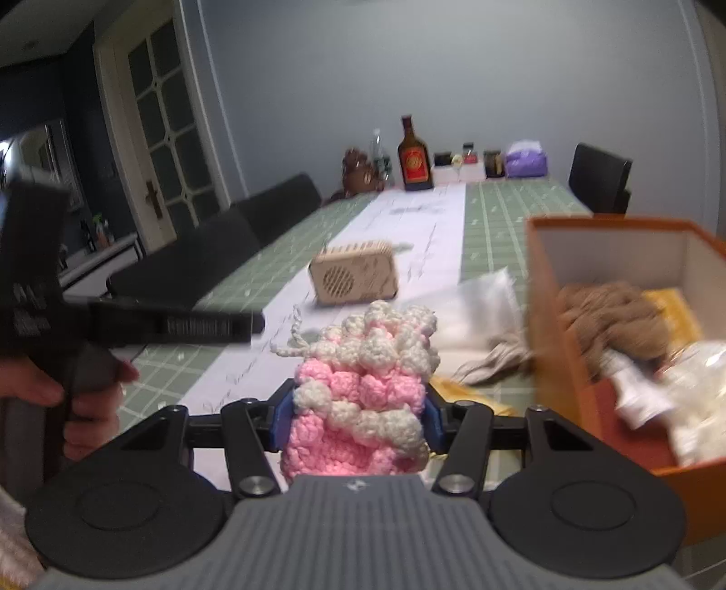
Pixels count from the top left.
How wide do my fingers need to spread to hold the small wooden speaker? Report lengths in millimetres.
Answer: Probably around 79 mm.
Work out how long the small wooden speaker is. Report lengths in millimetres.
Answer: Roughly 117 mm at its longest.
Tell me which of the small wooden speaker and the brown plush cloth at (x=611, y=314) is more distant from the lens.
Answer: That would be the small wooden speaker.
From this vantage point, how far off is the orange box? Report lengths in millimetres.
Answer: Estimated at 276 mm.
